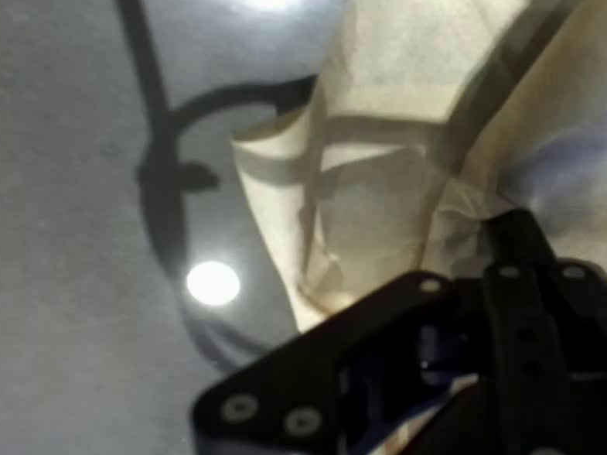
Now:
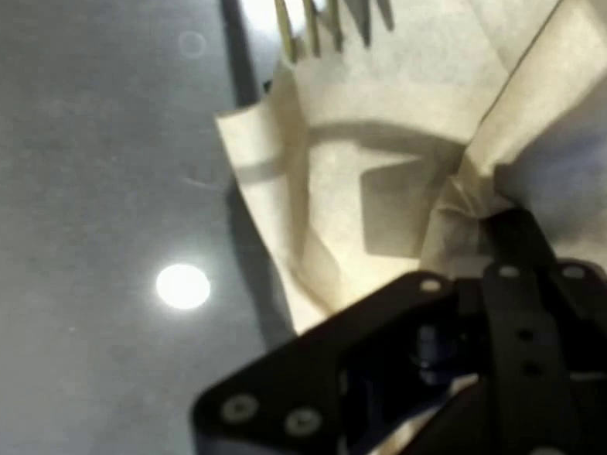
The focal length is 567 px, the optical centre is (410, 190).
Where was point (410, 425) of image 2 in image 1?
moved
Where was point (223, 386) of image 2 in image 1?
on the gripper
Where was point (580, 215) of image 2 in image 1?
moved
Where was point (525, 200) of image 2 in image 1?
moved
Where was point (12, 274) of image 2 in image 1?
[205, 193]
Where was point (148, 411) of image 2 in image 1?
hidden
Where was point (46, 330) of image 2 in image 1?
[242, 255]
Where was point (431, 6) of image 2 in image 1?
moved
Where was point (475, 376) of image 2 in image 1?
on the gripper
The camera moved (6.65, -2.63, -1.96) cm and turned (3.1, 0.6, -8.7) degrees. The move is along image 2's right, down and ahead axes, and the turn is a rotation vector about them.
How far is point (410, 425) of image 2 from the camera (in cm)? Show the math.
Same point in image 1: it moved, so can't triangulate
Depth ≈ 11.5 cm
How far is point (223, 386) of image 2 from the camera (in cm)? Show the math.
Same point in image 1: it moves with the camera, so can't triangulate
Depth ≈ 9.0 cm
